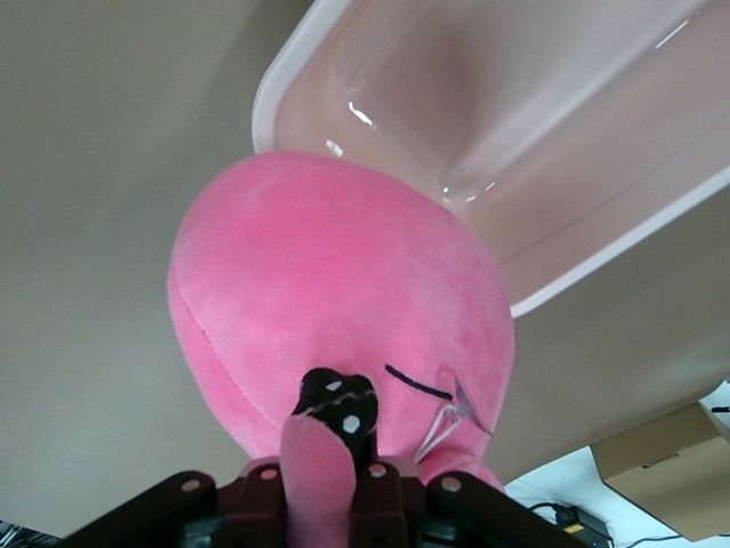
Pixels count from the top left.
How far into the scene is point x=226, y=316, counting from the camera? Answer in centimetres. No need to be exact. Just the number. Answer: 18
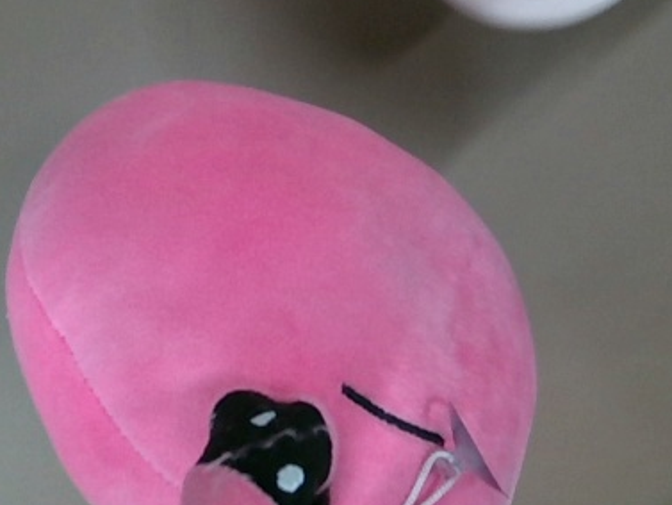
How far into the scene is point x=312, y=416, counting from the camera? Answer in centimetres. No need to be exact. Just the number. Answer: 15
